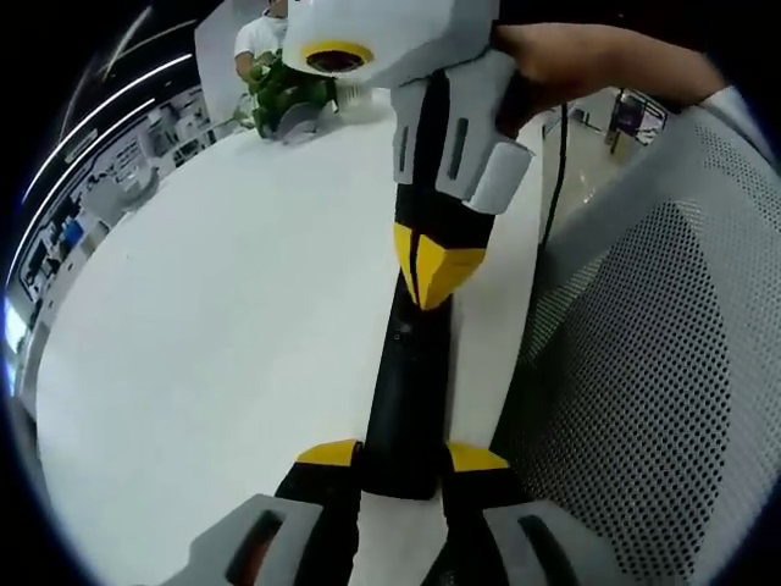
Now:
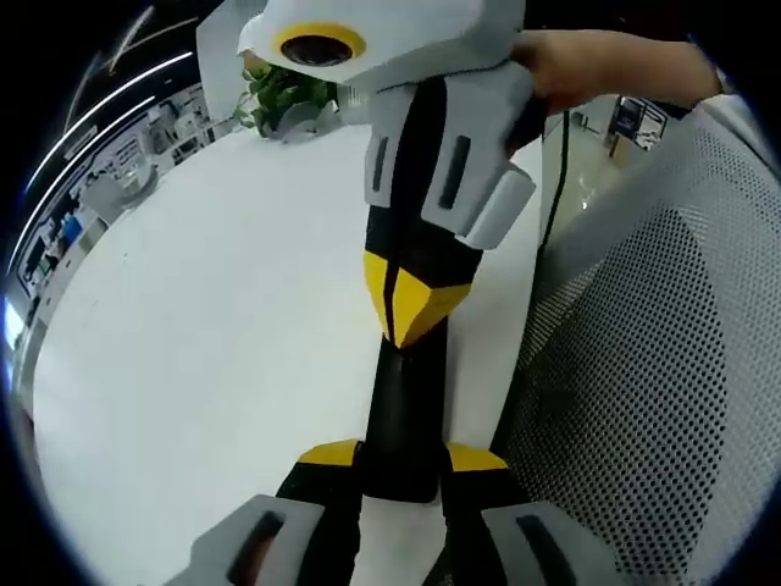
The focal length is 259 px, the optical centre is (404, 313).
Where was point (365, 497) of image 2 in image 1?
[364, 495]
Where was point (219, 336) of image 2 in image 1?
[220, 335]
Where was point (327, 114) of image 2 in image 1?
[327, 114]
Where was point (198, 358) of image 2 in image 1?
[200, 357]
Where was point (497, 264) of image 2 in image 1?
[498, 258]
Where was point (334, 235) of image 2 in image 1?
[335, 232]
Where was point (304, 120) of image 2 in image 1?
[304, 120]
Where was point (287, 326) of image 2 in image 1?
[287, 324]
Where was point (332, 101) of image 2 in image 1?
[331, 102]
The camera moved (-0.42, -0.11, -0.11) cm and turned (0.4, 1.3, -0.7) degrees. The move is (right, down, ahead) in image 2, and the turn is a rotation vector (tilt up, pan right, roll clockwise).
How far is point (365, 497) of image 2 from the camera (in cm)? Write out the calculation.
In image 1: (364, 495)
Lens distortion: too large to triangulate
Depth ≈ 10.8 cm
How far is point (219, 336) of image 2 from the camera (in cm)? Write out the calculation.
In image 1: (220, 335)
Lens distortion: too large to triangulate
Depth ≈ 16.1 cm
